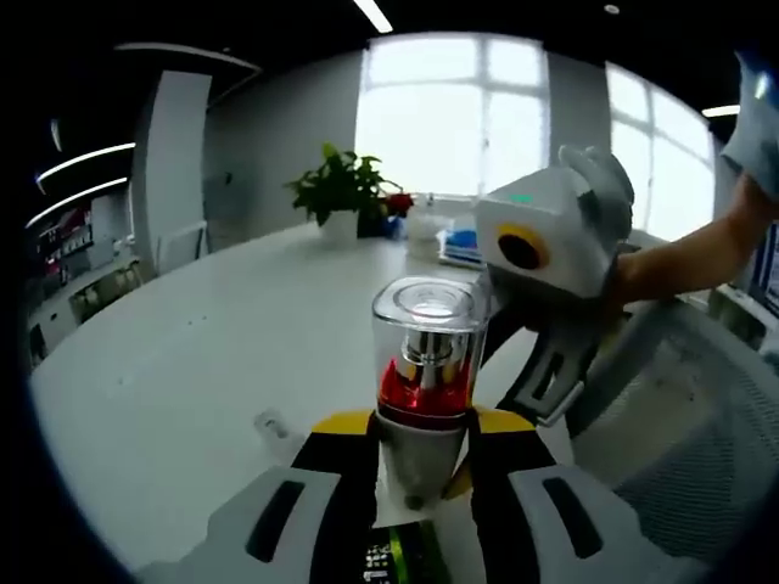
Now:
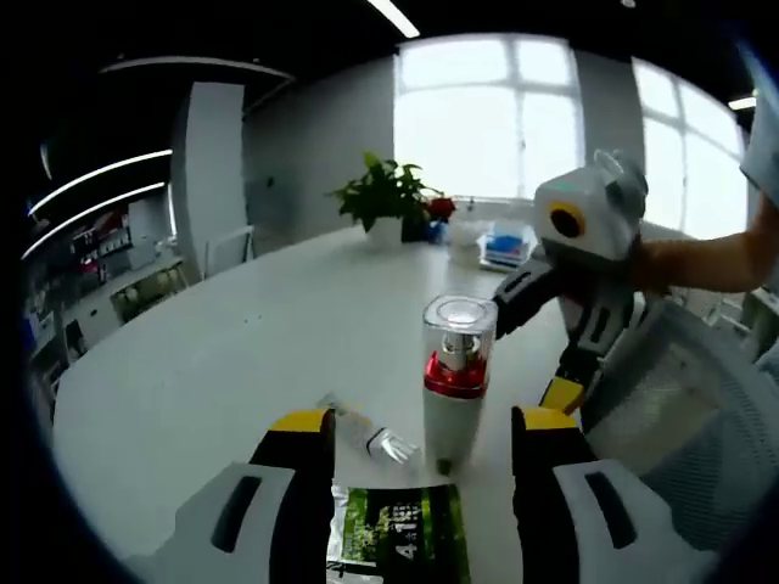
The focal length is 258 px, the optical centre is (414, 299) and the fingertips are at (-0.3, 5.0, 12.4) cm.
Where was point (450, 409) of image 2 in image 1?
[420, 437]
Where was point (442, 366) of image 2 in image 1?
[404, 382]
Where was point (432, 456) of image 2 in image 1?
[399, 490]
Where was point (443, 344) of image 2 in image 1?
[405, 351]
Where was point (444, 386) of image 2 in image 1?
[409, 414]
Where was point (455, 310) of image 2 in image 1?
[423, 298]
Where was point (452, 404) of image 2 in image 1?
[421, 437]
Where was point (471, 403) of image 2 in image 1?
[450, 434]
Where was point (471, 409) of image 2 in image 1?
[450, 440]
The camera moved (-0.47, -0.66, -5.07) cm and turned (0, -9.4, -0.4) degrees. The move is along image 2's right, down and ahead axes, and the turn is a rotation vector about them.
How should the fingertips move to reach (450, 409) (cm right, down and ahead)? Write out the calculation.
In image 1: (420, 437)
Lens distortion: too large to triangulate
Estimated depth ≈ 14.2 cm
Right of the camera ≈ 2.1 cm
Down from the camera ≈ 6.5 cm
From the fingertips = (right, down, depth) − fingertips = (2.1, 6.5, 14.2) − (-0.3, 5.0, 12.4) = (2.4, 1.5, 1.8) cm
Is that point where the fingertips would close? no
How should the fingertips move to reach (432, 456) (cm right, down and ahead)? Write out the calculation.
In image 1: (399, 490)
Lens distortion: too large to triangulate
Estimated depth ≈ 17.4 cm
Right of the camera ≈ 1.4 cm
Down from the camera ≈ 12.3 cm
From the fingertips = (right, down, depth) − fingertips = (1.4, 12.3, 17.4) − (-0.3, 5.0, 12.4) = (1.7, 7.3, 5.0) cm
Is that point where the fingertips would close? no
